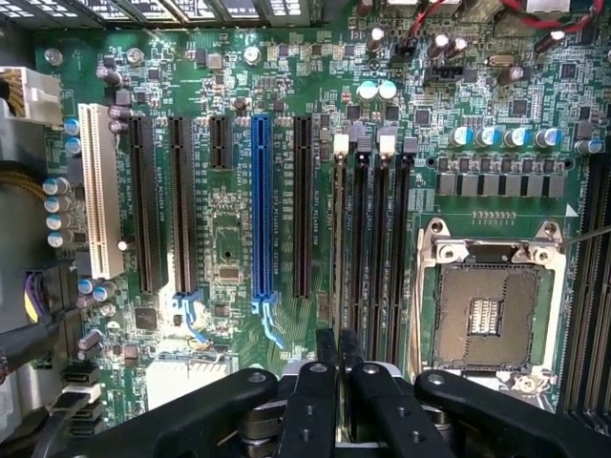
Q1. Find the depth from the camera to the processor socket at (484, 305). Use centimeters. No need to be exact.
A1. 19

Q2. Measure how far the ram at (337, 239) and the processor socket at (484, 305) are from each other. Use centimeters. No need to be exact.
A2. 8

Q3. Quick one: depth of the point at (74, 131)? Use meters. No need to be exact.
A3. 0.18

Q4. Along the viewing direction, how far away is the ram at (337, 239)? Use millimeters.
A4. 189

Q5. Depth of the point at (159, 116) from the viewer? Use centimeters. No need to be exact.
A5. 19

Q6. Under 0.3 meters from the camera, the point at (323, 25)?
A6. Yes

